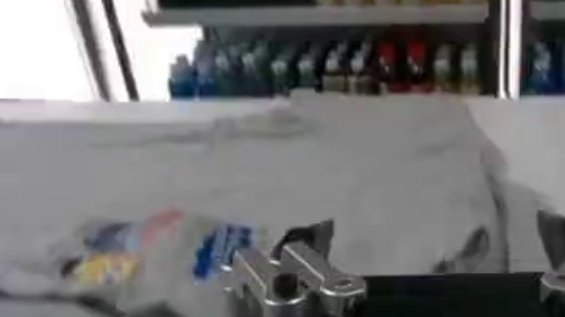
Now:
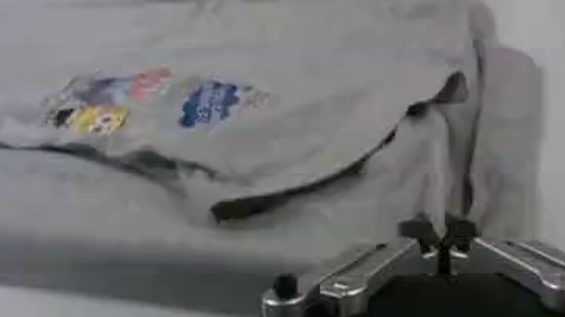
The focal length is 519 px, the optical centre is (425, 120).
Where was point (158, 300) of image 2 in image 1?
out of view
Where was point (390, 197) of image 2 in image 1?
out of view
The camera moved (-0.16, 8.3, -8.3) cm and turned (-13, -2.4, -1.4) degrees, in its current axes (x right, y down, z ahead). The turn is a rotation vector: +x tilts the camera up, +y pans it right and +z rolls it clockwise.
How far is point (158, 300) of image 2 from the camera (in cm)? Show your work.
In image 1: out of view, so can't triangulate
Estimated depth: about 23.0 cm
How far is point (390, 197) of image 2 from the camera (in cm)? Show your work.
In image 1: out of view, so can't triangulate
Estimated depth: about 24.0 cm
